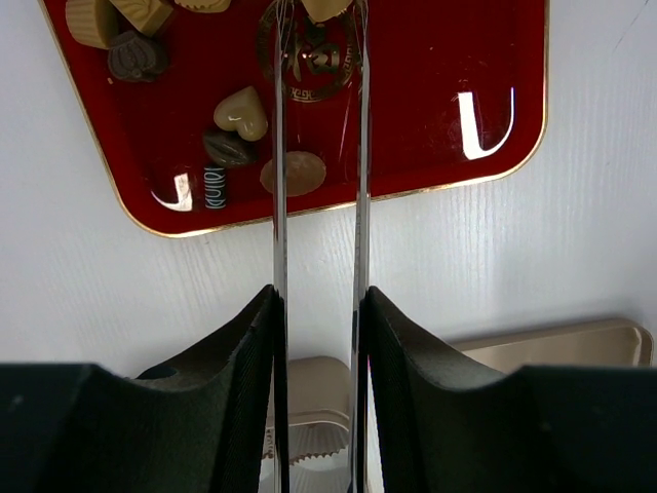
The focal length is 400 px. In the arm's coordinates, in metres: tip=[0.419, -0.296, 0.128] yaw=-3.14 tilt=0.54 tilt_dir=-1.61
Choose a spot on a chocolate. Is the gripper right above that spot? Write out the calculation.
Chocolate: at (136, 61)
Where the gripper would land: (317, 219)
Error right in the image ~ -0.093 m
Error up in the image ~ 0.088 m
Image right, in the arm's axes = (cos(yaw), sin(yaw)) = (cos(-3.14), sin(-3.14)) = (-1.000, -0.002)
Image up, in the arm's axes = (-sin(yaw), cos(yaw)) = (0.002, -1.000)
Move = error right * image right + error up * image up = -0.093 * (-1.000, -0.002) + 0.088 * (0.002, -1.000) = (0.093, -0.088) m
Goal = tip + move = (0.419, -0.296) + (0.093, -0.088) = (0.512, -0.384) m
Length of the move = sqrt(0.093**2 + (-0.088)**2) = 0.128 m
Lined up (within 0.02 m)? 0.128 >= 0.02, so no
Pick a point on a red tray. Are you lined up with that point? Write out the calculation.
Red tray: at (459, 66)
Where the gripper would land: (317, 219)
Error right in the image ~ 0.077 m
Error up in the image ~ 0.089 m
Image right, in the arm's axes = (cos(yaw), sin(yaw)) = (cos(-3.14), sin(-3.14)) = (-1.000, -0.002)
Image up, in the arm's axes = (-sin(yaw), cos(yaw)) = (0.002, -1.000)
Move = error right * image right + error up * image up = 0.077 * (-1.000, -0.002) + 0.089 * (0.002, -1.000) = (-0.077, -0.089) m
Goal = tip + move = (0.419, -0.296) + (-0.077, -0.089) = (0.342, -0.385) m
Length of the move = sqrt((-0.077)**2 + (-0.089)**2) = 0.118 m
Lined up (within 0.02 m)? 0.118 >= 0.02, so no
